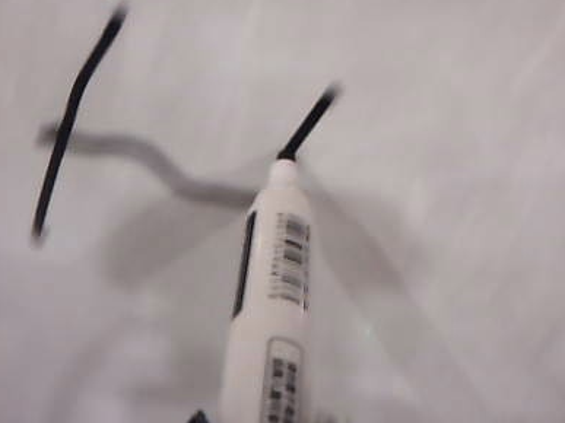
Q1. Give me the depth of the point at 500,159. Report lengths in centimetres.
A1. 15.2

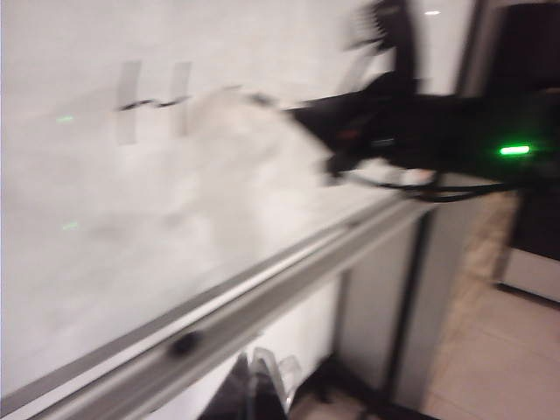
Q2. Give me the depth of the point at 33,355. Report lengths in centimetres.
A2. 35.0

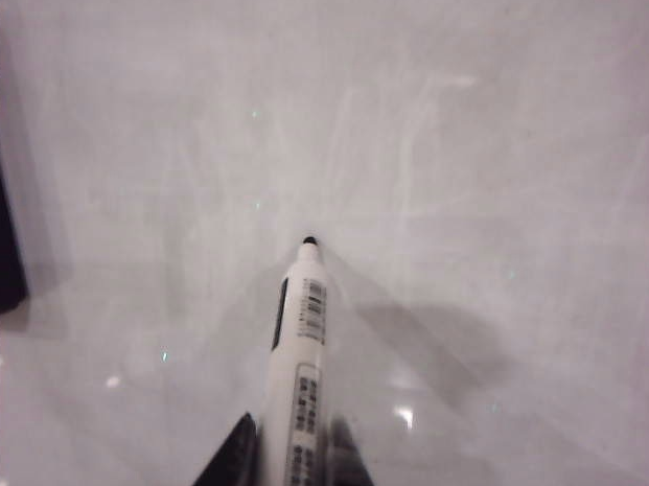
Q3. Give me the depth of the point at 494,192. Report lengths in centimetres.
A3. 14.7

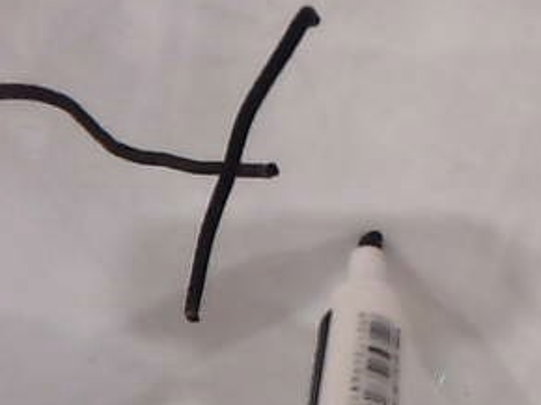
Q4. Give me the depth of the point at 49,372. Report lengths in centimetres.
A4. 19.5

